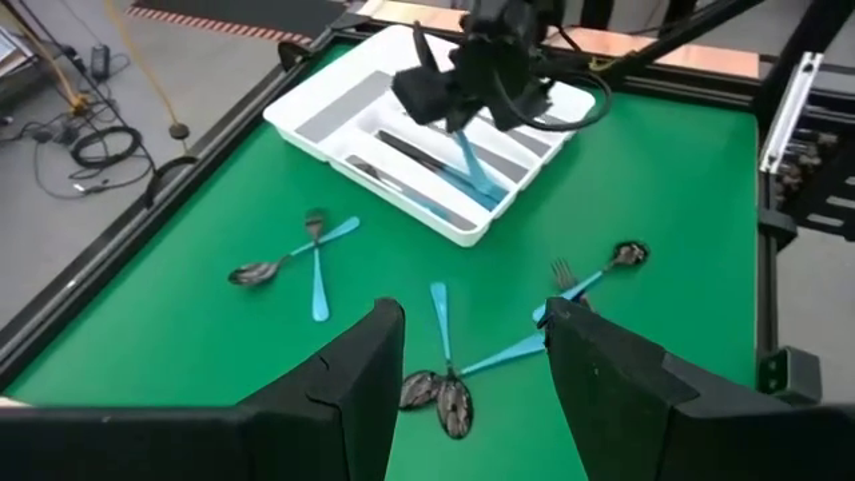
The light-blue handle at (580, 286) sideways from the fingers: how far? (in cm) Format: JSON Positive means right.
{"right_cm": 15.3}
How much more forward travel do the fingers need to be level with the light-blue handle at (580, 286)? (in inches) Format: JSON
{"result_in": 13.2}
